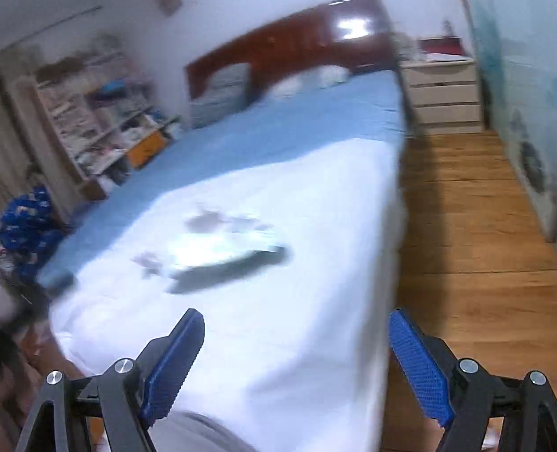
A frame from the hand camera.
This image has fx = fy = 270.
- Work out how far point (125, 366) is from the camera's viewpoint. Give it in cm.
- Approx. 7.1 centimetres.
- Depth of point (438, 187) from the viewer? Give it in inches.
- Approx. 46.9 inches.
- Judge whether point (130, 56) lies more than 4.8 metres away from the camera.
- No.
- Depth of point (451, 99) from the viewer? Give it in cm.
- Approx. 138.4 centimetres.
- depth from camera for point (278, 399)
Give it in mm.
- Approx. 237 millimetres.
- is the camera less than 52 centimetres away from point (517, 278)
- No.
